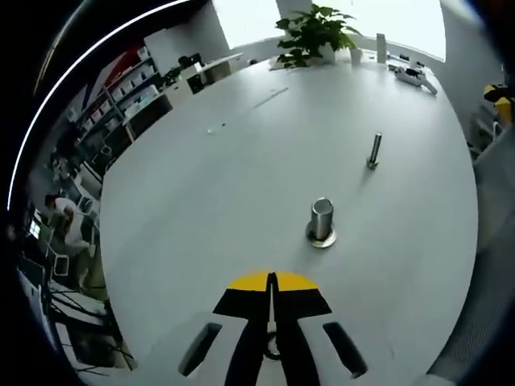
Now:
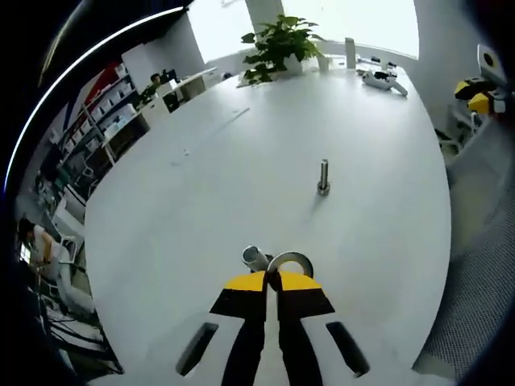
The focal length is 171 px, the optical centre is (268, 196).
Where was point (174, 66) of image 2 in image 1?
[199, 50]
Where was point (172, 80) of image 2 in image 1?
[197, 64]
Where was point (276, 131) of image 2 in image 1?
[318, 110]
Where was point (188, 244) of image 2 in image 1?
[227, 209]
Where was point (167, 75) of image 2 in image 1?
[191, 58]
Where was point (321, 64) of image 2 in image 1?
[353, 56]
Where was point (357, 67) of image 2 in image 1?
[387, 62]
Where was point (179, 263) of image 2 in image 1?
[215, 229]
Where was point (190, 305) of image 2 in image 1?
[226, 275]
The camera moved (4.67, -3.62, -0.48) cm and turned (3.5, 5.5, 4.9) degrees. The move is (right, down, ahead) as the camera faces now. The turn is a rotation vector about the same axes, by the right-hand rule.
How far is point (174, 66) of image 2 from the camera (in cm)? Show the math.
Match in image 1: (199, 50)
Lens distortion: too large to triangulate
Estimated depth ≈ 336.6 cm
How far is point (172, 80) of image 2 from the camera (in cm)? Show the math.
Match in image 1: (197, 64)
Lens distortion: too large to triangulate
Estimated depth ≈ 201.6 cm
